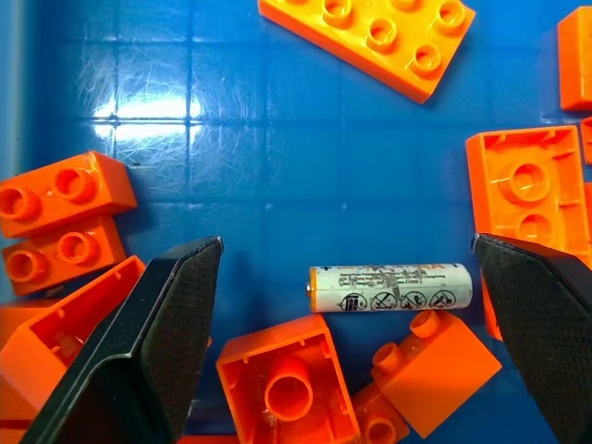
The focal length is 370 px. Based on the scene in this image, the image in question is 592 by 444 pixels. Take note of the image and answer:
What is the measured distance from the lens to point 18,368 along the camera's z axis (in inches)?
3.54

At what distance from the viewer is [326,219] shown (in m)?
0.120

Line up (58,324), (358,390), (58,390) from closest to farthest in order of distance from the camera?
(58,390) < (58,324) < (358,390)

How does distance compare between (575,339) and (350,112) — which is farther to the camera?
(350,112)

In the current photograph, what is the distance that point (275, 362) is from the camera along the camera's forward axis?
0.108 metres

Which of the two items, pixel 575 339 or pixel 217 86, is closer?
pixel 575 339

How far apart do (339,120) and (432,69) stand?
3.3 centimetres

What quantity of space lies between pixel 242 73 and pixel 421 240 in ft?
0.267

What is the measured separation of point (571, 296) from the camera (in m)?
0.067

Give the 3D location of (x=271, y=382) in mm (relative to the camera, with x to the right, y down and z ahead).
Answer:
(-5, 44, 99)

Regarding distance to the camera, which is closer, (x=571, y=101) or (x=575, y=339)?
(x=575, y=339)

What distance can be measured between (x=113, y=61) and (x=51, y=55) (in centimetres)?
1.9

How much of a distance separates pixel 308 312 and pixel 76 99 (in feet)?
0.337

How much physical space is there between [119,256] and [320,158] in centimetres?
7.1

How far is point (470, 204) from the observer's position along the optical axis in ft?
0.406

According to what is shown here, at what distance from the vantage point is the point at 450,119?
0.406 feet

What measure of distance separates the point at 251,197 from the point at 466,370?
0.084 meters

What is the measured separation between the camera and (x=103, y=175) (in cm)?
10.0

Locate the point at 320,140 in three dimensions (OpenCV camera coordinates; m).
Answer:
(0.010, -0.027, 0.122)

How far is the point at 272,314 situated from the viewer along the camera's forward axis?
0.390 ft

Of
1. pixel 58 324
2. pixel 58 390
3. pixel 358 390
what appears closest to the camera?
pixel 58 390

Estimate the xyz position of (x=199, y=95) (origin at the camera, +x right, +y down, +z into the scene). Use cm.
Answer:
(-3.1, -4.2, 12.1)

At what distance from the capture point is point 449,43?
0.119 meters
